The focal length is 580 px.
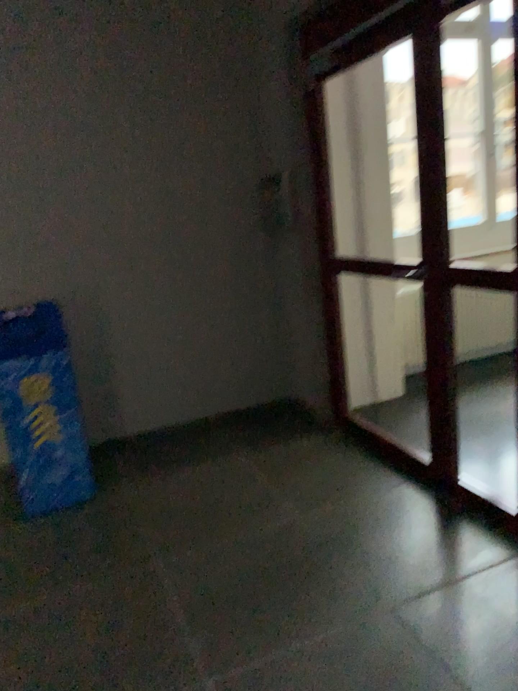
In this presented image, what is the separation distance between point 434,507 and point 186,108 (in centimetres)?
272

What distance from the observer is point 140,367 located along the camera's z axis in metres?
3.77

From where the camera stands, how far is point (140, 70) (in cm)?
346

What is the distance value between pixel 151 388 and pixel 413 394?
193 centimetres

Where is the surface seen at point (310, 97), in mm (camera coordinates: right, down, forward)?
(293, -1343, 3215)

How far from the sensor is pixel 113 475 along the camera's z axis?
337 centimetres

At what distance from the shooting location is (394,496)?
2.80 metres

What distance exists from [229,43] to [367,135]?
41.0 inches

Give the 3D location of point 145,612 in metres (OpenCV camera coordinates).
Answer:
(-0.42, 1.03, 2.16)

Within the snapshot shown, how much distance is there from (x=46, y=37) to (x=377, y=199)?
2185 millimetres

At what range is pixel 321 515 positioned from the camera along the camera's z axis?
270 centimetres

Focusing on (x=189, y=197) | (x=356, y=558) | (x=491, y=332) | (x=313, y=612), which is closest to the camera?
(x=313, y=612)

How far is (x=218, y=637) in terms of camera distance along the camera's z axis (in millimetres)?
1979

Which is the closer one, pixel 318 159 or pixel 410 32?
pixel 410 32

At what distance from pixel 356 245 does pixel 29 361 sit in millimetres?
2161

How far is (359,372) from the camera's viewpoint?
13.0 ft

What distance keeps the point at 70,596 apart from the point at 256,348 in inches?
83.7

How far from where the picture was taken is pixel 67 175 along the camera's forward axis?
341cm

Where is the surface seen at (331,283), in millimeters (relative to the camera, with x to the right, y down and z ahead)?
(455, -335, 3541)

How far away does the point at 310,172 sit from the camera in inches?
134

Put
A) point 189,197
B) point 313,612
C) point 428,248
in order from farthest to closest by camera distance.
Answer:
point 189,197, point 428,248, point 313,612

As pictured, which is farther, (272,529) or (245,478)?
(245,478)
